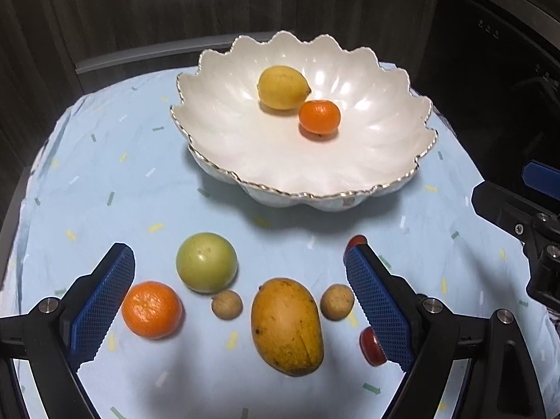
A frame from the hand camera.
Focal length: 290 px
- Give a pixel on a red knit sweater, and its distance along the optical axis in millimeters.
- Can't see any red knit sweater
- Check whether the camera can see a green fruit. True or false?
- True
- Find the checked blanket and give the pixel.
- Not visible
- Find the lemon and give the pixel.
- (x=282, y=88)
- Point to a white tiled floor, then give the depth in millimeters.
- No white tiled floor in this image
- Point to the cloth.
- (x=130, y=177)
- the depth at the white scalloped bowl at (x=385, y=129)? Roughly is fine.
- 315 millimeters
